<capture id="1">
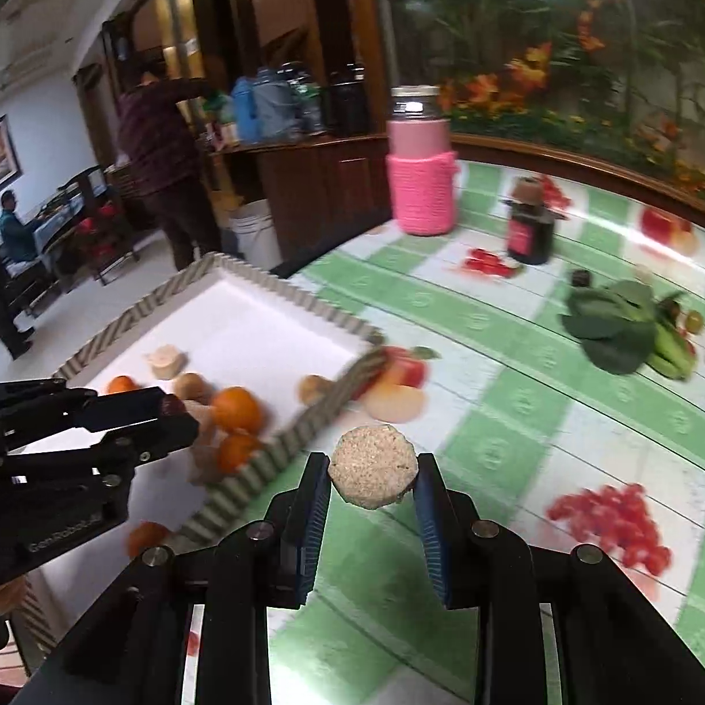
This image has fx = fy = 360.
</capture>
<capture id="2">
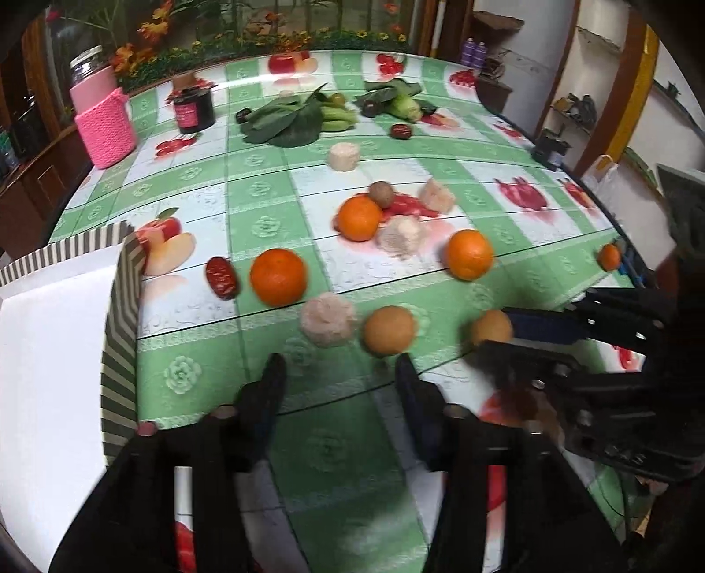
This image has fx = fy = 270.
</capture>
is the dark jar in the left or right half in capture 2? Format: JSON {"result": "left"}
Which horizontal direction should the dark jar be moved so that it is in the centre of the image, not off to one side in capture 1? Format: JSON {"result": "left"}
